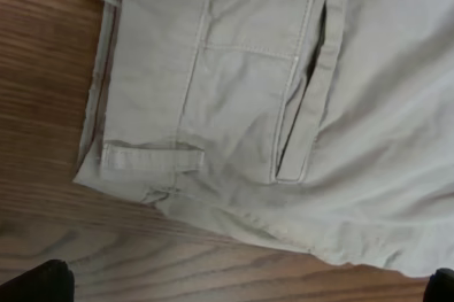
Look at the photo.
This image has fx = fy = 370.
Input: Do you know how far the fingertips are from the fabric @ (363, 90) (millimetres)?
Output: Roughly 154 mm.
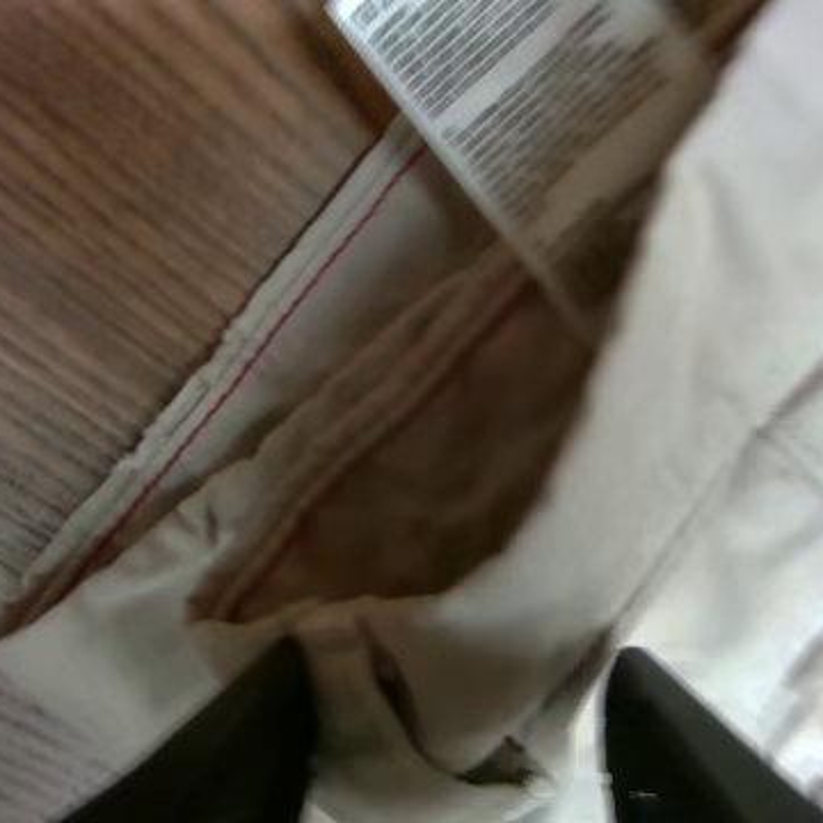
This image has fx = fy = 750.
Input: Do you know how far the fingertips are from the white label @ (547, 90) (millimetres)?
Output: Roughly 91 mm.
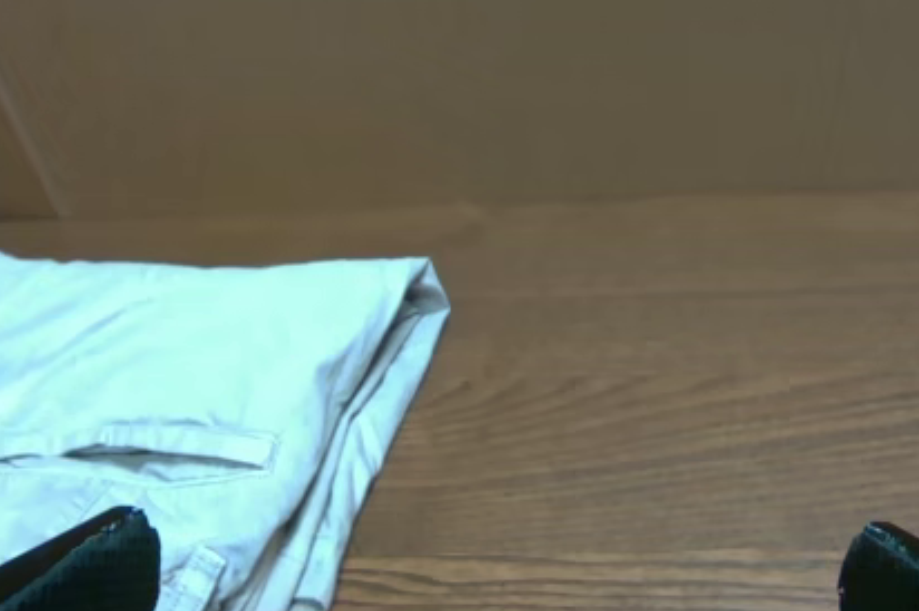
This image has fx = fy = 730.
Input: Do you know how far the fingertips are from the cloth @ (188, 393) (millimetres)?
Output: Roughly 280 mm.
